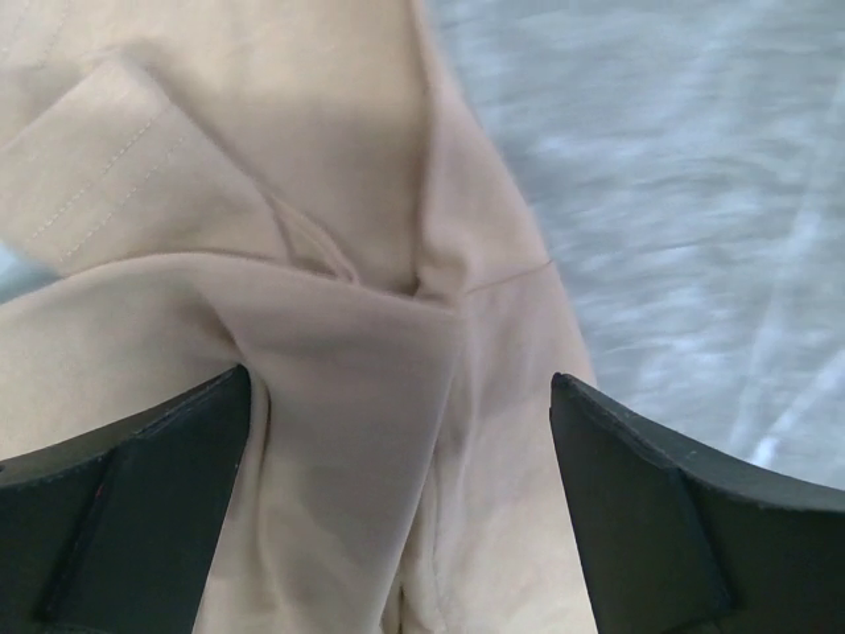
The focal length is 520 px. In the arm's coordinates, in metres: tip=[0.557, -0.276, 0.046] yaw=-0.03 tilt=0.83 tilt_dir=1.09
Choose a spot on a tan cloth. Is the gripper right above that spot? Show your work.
Tan cloth: at (262, 185)
Where the gripper would land: (387, 373)
Error right in the image ≈ -0.034 m
Error up in the image ≈ 0.056 m
Image right, in the arm's axes = (cos(yaw), sin(yaw)) = (cos(-0.03), sin(-0.03)) = (1.000, -0.030)
Image up, in the arm's axes = (-sin(yaw), cos(yaw)) = (0.030, 1.000)
Move = error right · image right + error up · image up = -0.034 · (1.000, -0.030) + 0.056 · (0.030, 1.000) = (-0.032, 0.057) m
Goal = tip + move = (0.557, -0.276) + (-0.032, 0.057) = (0.525, -0.219) m
Distance to move = √((-0.032)² + 0.057²) = 0.065 m
Lined up (within 0.02 m)? 0.065 ≥ 0.02, so no
